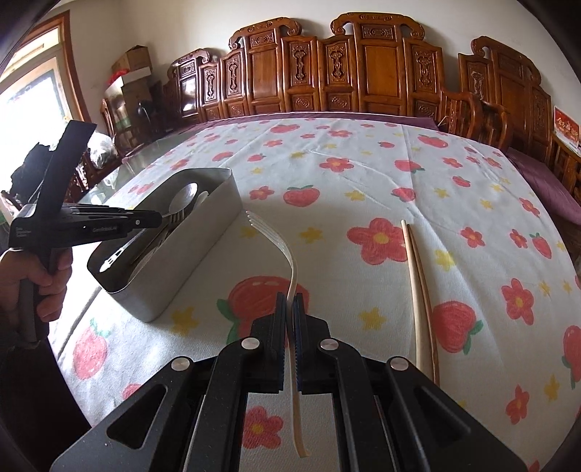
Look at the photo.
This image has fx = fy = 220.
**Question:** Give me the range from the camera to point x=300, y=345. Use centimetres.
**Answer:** The distance between the lens and point x=300, y=345 is 8.1 cm.

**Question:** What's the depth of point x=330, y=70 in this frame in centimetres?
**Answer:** Point x=330, y=70 has a depth from the camera of 94.9 cm.

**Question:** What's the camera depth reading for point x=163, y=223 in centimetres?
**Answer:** The distance between the lens and point x=163, y=223 is 29.2 cm.

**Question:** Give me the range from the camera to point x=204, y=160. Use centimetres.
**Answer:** The camera is separated from point x=204, y=160 by 46.8 cm.

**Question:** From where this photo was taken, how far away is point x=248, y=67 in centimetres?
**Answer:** The camera sees point x=248, y=67 at a depth of 110.2 cm.

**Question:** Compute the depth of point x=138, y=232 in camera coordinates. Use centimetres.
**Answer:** From where the picture was taken, point x=138, y=232 is about 26.0 cm away.

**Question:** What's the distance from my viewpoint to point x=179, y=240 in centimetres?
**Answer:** The camera is separated from point x=179, y=240 by 20.1 cm.

